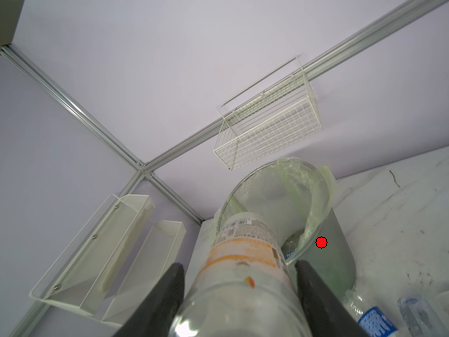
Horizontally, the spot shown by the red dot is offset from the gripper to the right.
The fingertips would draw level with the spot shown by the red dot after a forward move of 6.7 inches.
